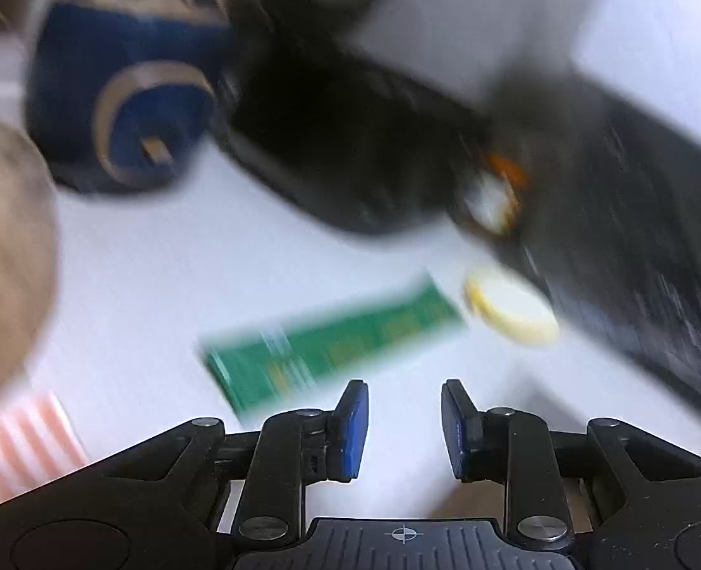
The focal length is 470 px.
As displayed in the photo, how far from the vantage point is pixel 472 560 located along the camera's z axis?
0.053m

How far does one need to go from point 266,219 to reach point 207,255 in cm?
11.0

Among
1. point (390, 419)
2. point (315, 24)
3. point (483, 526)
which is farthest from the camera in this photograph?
point (315, 24)

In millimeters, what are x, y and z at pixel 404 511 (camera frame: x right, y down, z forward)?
(32, 148, 282)

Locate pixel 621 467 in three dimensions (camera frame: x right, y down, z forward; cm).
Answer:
(4.7, 3.3, 6.9)

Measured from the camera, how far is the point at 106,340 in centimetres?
32.2

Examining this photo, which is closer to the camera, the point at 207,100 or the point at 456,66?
the point at 207,100

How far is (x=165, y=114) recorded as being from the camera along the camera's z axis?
1.315 ft

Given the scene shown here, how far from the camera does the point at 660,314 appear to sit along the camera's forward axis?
0.449 metres

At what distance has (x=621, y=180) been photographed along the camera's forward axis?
17.70 inches

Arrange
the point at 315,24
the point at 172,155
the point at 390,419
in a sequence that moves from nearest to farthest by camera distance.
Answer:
the point at 390,419 → the point at 172,155 → the point at 315,24

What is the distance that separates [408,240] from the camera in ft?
1.936

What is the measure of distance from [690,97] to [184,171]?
1.716ft

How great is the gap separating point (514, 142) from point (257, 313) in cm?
49.3

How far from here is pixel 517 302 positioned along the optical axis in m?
0.523

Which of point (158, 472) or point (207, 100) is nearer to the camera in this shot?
point (158, 472)

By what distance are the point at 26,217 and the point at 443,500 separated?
1.259 feet

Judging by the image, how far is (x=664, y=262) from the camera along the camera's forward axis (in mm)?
433

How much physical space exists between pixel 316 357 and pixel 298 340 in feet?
0.076

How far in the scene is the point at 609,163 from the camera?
1.492 feet

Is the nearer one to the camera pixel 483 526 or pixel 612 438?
pixel 483 526

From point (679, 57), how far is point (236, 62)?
0.562m

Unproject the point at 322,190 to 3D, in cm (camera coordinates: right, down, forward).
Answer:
(-3.1, -10.3, 51.2)
